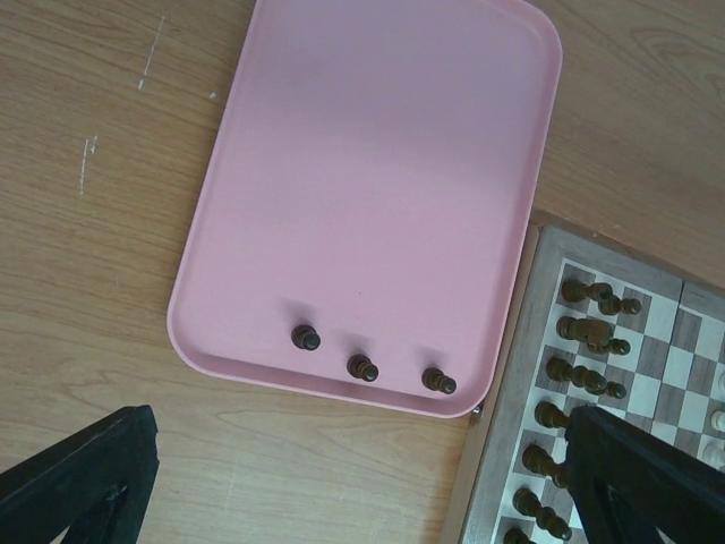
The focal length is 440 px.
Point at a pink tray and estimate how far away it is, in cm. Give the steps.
Position in the image: (364, 209)
Opposite edges: (214, 153), (526, 224)
Span in pixels = √((526 − 214)² + (224 − 153)²) = 320 px
Real span ≈ 22.1 cm
Distance from the camera = focal length × real span / span in pixels = 440 × 22.1 / 320 = 30.4 cm
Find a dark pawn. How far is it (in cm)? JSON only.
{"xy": [360, 367], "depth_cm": 27.8}
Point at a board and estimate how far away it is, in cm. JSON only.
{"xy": [673, 367], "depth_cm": 35.3}
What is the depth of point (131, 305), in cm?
25.5
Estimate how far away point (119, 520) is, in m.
0.08
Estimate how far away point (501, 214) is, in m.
0.33
